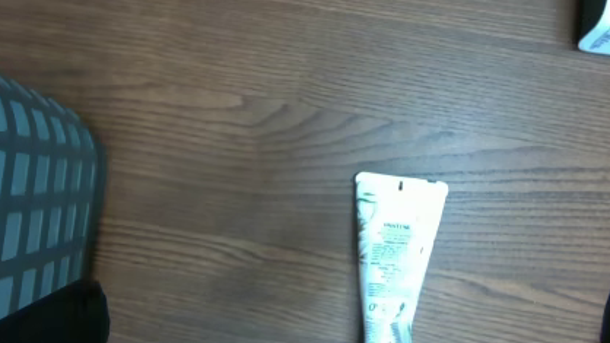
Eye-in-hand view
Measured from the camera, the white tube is 39.3 cm away.
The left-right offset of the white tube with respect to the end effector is 4.2 cm right.
